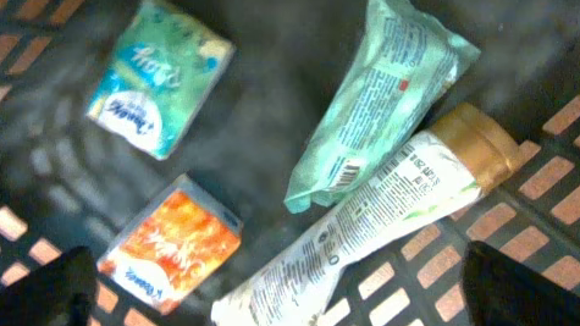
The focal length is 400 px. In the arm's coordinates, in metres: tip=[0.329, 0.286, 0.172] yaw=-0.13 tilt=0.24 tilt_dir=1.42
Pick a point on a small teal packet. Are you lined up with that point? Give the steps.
Small teal packet: at (171, 55)
Where the gripper would land: (281, 126)
Gap right in the image ≈ -0.056 m
Gap up in the image ≈ 0.045 m
Image right, in the arm's axes = (cos(yaw), sin(yaw)) = (cos(-0.13), sin(-0.13)) = (0.992, -0.130)
Image up, in the arm's axes = (-sin(yaw), cos(yaw)) = (0.130, 0.992)
Move = gap right × image right + gap up × image up = -0.056 × (0.992, -0.130) + 0.045 × (0.130, 0.992) = (-0.050, 0.052) m
New position = tip + move = (0.329, 0.286) + (-0.050, 0.052) = (0.279, 0.338) m
Distance to move = √((-0.050)² + 0.052²) = 0.072 m
Lined up (within 0.02 m)? 0.072 ≥ 0.02, so no
